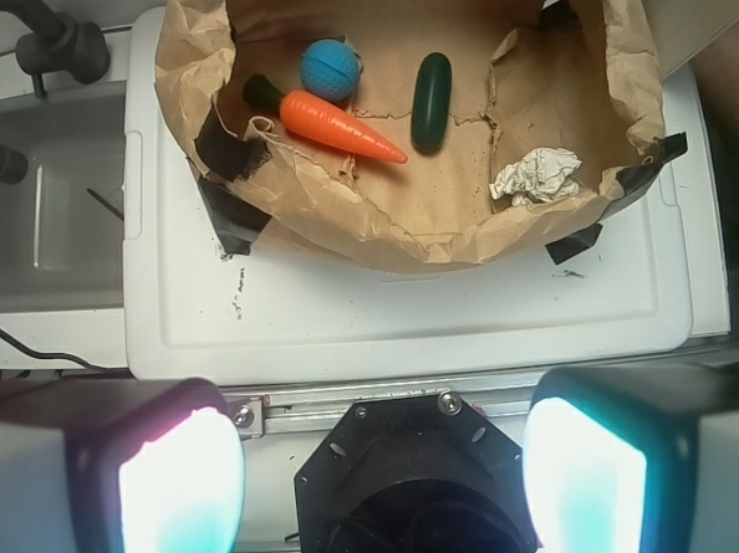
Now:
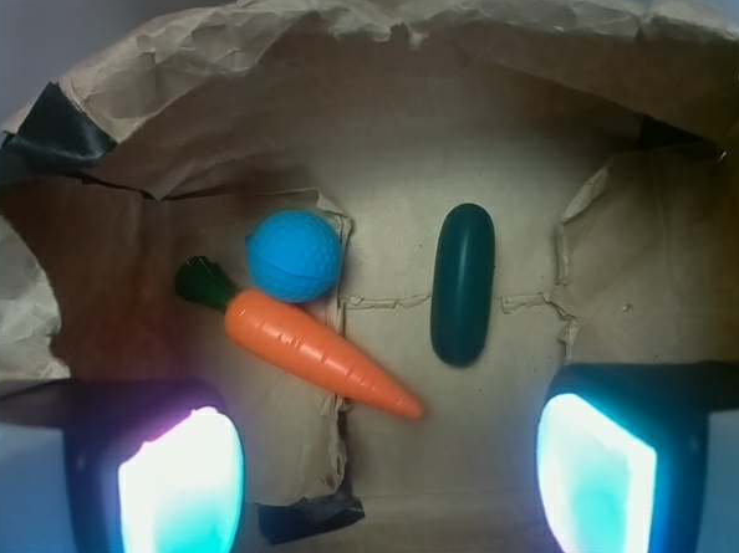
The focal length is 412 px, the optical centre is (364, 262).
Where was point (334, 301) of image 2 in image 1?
[349, 109]
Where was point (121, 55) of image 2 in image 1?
out of view
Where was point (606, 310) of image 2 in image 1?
[517, 124]
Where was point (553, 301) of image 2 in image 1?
[486, 115]
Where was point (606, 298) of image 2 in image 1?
[518, 118]
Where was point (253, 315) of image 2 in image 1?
[300, 102]
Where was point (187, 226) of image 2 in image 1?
[248, 61]
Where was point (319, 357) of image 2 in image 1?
[343, 126]
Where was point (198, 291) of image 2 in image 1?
[257, 97]
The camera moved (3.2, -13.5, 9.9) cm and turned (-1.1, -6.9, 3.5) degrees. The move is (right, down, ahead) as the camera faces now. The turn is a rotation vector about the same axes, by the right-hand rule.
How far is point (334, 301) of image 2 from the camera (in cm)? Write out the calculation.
In image 1: (349, 109)
Lens distortion: small
Corrected for the turn = (349, 109) rotated by (1.1, 6.9, -3.5) degrees = (389, 99)
Parallax in y = 99 − 301 = -202 px
Pixels from centre = 99 − 262 = -163 px
Depth = (focal length × move down − pixels from centre × move ahead) ÷ parallax = (412 × (-13.5) − (-163) × 9.9) ÷ (-202) = (-5562 − (-1613.7)) ÷ (-202) = -3948.3 ÷ (-202) = 19.5 cm
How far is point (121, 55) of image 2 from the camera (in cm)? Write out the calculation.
In image 1: out of view, so can't triangulate
Depth ≈ 9.6 cm
